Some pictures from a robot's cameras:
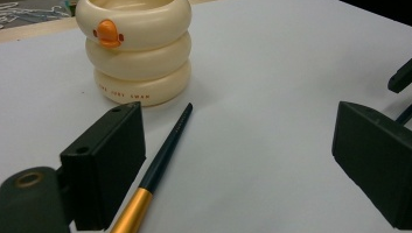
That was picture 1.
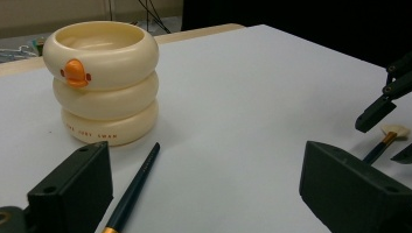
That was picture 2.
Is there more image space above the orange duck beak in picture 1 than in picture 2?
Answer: no
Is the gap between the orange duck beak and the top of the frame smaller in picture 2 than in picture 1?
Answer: no
